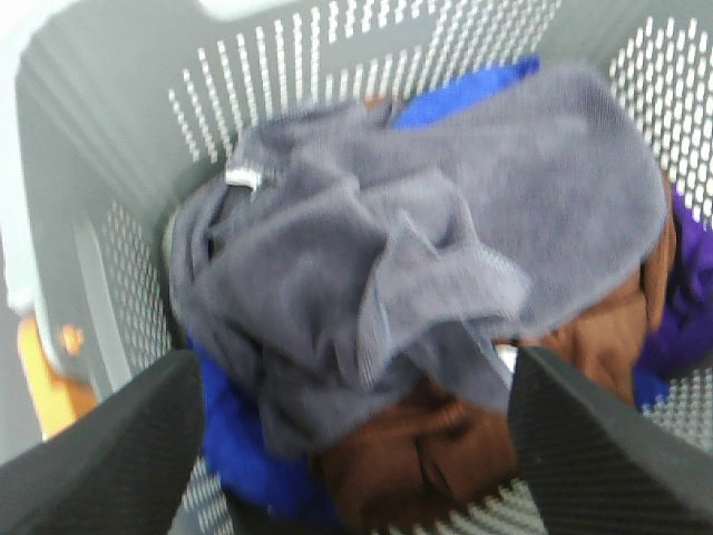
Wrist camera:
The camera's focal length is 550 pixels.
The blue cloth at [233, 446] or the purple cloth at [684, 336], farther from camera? purple cloth
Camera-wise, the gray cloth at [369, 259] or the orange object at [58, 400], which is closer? orange object
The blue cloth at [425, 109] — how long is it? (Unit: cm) 10.9
